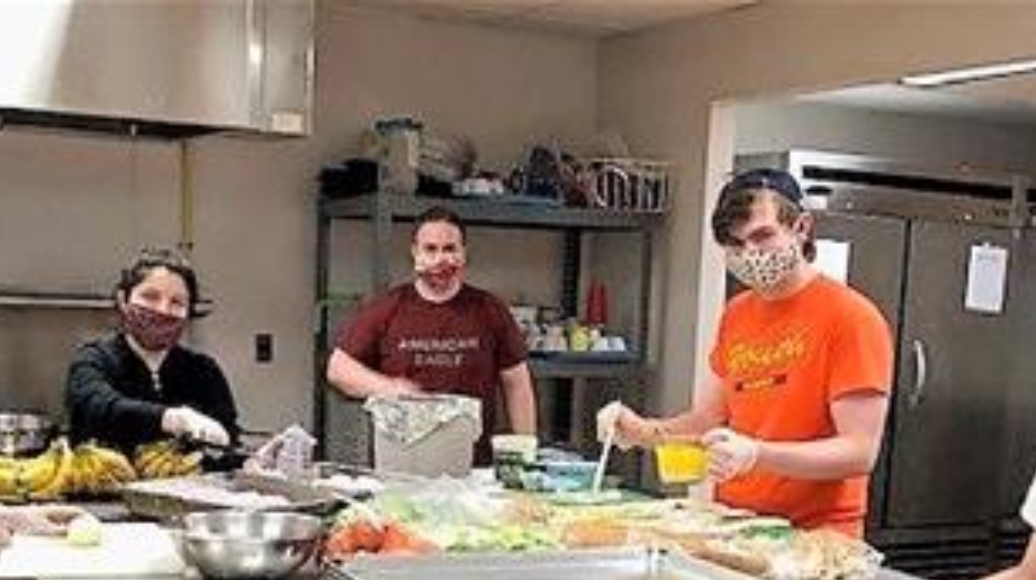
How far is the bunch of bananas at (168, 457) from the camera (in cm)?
288.7
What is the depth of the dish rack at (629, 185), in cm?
511.7
